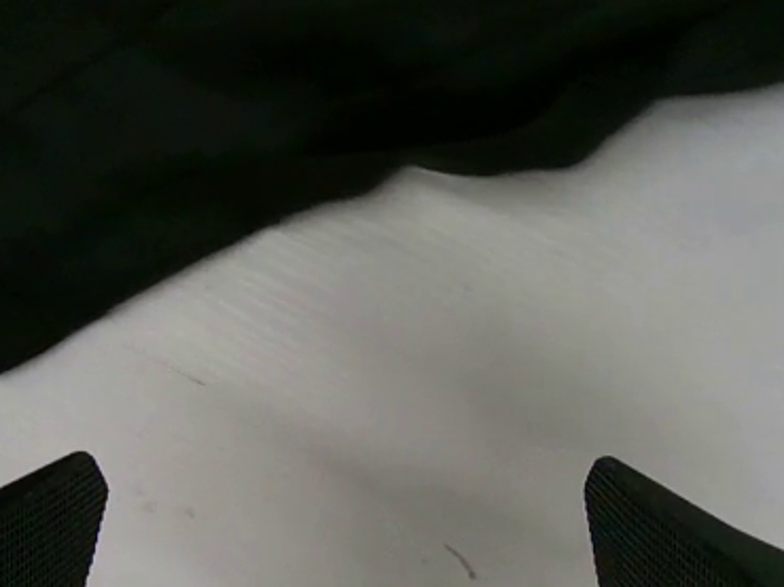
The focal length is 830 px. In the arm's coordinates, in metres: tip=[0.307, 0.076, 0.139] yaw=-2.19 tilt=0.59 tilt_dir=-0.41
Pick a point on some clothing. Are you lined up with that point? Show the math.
Clothing: pixel (51, 85)
Where the gripper would land: (413, 314)
Offset right in the image ≈ -0.104 m
Offset up in the image ≈ 0.071 m
Image right, in the arm's axes = (cos(yaw), sin(yaw)) = (cos(-2.19), sin(-2.19)) = (-0.580, -0.814)
Image up, in the arm's axes = (-sin(yaw), cos(yaw)) = (0.814, -0.580)
Move = offset right × image right + offset up × image up = -0.104 × (-0.580, -0.814) + 0.071 × (0.814, -0.580) = (0.118, 0.043) m
Goal = tip + move = (0.307, 0.076) + (0.118, 0.043) = (0.425, 0.119) m
Length of the move = √(0.118² + 0.043²) = 0.126 m
Lined up (within 0.02 m)? 0.126 ≥ 0.02, so no
